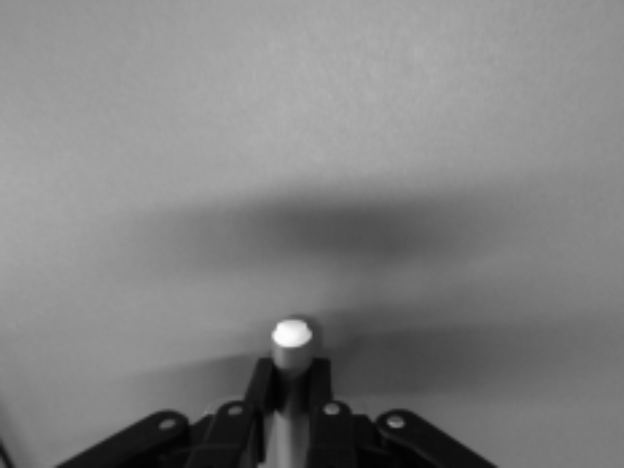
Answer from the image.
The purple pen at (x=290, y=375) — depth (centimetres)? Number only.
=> 14.6
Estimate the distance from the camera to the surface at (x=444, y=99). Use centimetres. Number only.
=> 13.3
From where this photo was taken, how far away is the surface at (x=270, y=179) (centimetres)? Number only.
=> 14.4
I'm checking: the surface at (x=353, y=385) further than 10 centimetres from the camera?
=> Yes
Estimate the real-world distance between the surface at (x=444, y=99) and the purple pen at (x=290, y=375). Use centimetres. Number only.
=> 11.7
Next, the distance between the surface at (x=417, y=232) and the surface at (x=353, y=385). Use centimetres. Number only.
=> 7.1
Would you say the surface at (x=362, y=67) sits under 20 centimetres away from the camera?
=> Yes
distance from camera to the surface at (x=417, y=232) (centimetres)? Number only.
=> 14.4
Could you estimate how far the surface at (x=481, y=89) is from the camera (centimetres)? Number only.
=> 13.1
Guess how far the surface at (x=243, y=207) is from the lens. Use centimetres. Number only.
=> 14.7
